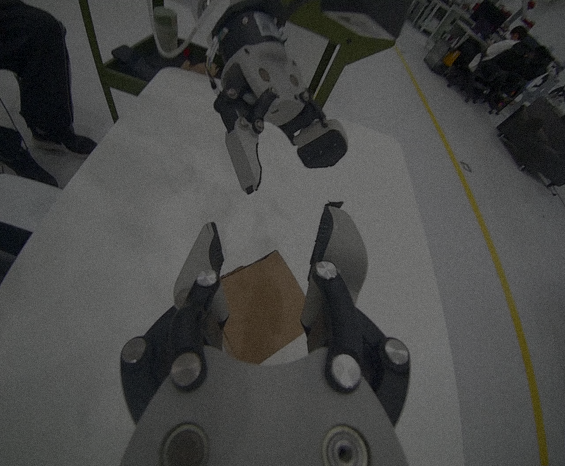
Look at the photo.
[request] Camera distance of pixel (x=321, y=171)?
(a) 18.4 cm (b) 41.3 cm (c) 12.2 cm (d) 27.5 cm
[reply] b
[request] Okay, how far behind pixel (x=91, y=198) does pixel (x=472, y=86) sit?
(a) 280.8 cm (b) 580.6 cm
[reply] a
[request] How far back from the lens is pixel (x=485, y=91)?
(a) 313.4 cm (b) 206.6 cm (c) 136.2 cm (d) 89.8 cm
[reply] a
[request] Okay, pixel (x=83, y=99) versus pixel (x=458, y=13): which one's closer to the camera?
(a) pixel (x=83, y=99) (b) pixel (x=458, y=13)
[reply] a
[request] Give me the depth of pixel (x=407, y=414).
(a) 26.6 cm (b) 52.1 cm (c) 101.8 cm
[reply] a
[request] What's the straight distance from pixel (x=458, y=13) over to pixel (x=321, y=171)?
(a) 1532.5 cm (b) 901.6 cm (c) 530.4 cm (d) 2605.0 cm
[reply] c
